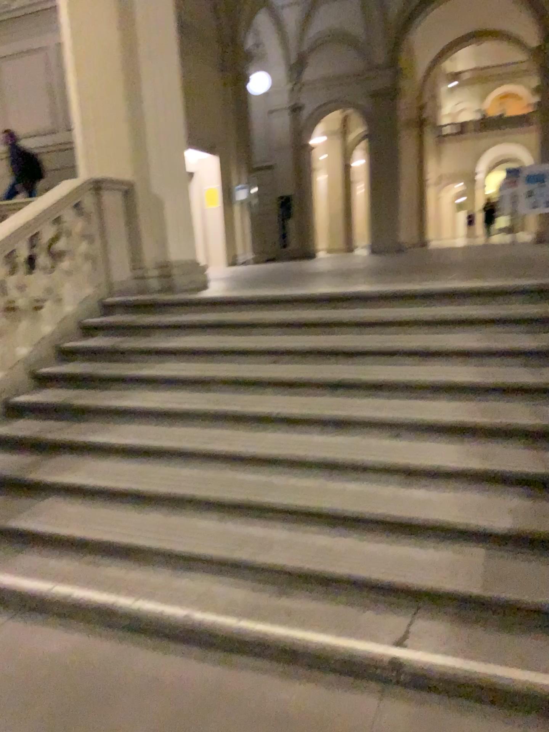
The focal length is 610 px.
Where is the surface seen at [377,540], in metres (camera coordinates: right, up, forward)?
(0.47, -0.82, 2.73)

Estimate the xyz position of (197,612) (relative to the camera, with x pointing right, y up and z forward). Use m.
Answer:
(-0.33, -1.11, 2.64)

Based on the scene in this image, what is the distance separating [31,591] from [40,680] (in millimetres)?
573

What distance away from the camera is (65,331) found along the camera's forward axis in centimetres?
493

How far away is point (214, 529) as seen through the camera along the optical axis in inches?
117

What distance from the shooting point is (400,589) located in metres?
2.59

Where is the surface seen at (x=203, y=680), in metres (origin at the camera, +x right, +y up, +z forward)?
(-0.28, -1.27, 2.39)

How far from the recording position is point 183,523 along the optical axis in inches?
119

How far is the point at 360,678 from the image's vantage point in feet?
7.72

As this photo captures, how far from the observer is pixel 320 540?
278 cm

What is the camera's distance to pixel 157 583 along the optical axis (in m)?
2.85

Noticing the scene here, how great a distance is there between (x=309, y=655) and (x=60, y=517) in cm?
156

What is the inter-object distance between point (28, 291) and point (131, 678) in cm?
309

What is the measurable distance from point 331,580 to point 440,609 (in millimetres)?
493

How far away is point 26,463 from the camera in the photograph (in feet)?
11.8

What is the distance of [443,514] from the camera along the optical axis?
2770 mm

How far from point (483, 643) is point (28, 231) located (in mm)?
4015
